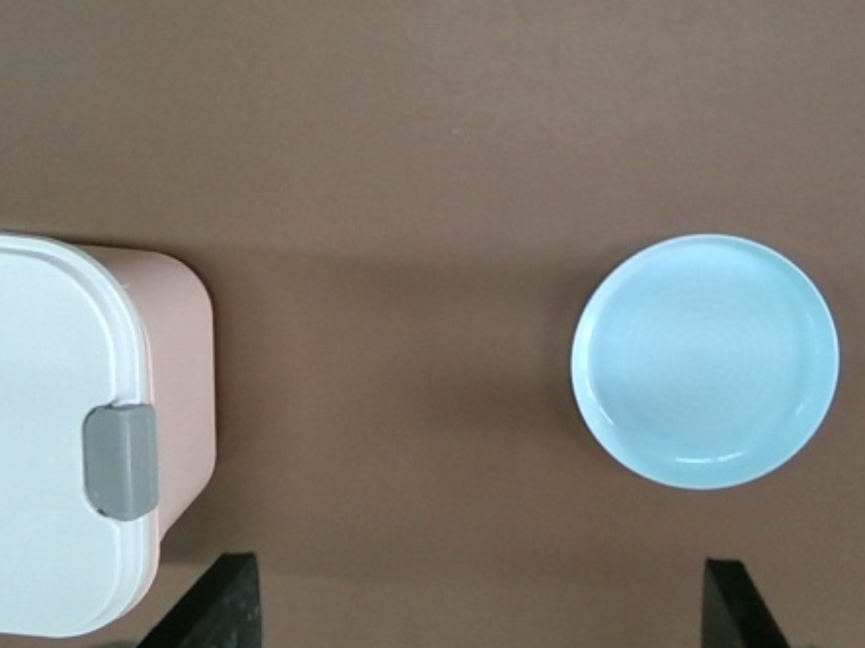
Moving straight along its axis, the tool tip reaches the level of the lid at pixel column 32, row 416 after 25 cm.
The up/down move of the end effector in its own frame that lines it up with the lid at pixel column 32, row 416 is 3 cm down.
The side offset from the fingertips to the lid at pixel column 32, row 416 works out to 27 cm left.
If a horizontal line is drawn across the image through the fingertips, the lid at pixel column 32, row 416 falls above it.
